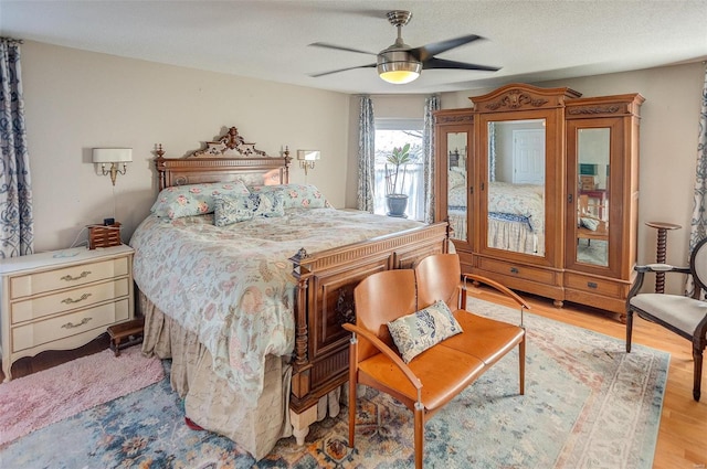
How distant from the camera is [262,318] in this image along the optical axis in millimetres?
2018

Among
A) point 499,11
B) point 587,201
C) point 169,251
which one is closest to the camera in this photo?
point 499,11

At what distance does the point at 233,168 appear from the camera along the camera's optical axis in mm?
4453

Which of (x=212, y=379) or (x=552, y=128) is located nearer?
(x=212, y=379)

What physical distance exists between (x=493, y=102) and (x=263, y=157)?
2678 mm

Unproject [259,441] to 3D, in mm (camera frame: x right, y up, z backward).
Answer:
(-485, -1066, -2057)

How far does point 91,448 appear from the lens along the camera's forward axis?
213cm

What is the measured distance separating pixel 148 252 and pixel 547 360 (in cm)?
323

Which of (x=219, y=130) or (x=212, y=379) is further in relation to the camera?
(x=219, y=130)

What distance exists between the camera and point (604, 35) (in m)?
2.90

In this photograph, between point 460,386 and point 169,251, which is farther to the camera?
point 169,251

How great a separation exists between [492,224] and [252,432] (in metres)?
3.52

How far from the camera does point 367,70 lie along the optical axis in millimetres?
4023

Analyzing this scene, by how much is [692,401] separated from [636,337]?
101 centimetres

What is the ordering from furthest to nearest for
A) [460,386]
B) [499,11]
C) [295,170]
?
1. [295,170]
2. [499,11]
3. [460,386]

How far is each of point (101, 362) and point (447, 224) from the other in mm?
2956

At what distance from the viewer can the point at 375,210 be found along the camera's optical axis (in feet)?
19.9

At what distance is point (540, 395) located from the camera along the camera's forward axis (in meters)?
2.63

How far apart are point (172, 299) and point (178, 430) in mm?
815

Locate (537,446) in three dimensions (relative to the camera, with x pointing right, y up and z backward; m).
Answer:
(0.99, -1.15, -2.17)

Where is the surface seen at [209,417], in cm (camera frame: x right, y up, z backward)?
(-80, -102, -224)

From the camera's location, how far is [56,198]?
338cm

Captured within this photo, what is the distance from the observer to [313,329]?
2.24m
